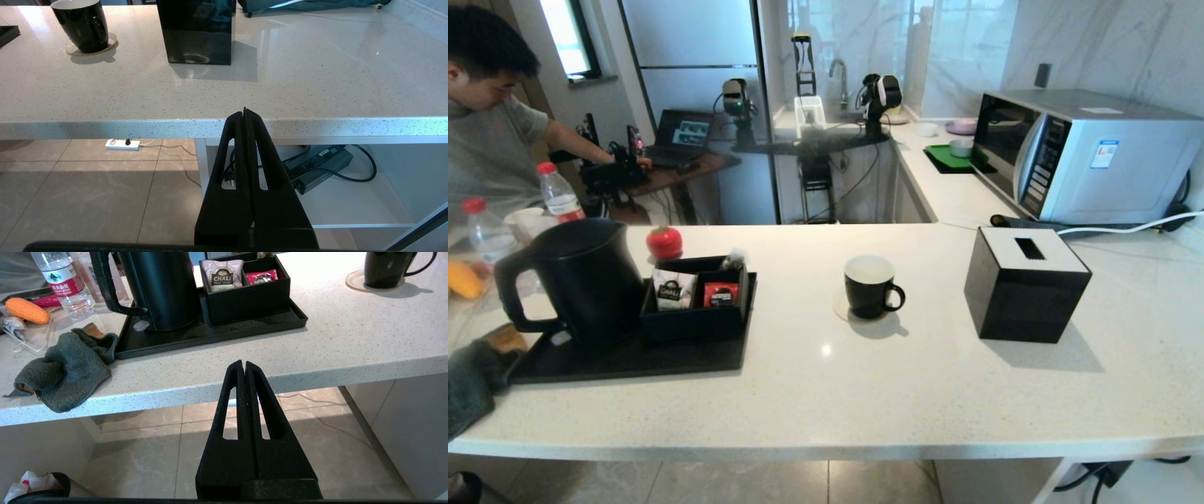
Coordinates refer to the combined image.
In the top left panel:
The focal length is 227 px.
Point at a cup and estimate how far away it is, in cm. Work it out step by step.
Position in the image: (84, 24)
Opposite edges: (65, 31), (105, 15)
Size in pixels = sqrt((105 - 65)^2 + (31 - 15)^2) = 43 px
Physical size ≈ 8.6 cm
Distance from the camera = focal length * physical size / size in pixels = 227 * 8.6 / 43 = 45.4 cm
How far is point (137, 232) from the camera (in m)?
0.937
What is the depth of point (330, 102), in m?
0.354
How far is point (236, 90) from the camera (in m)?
0.376
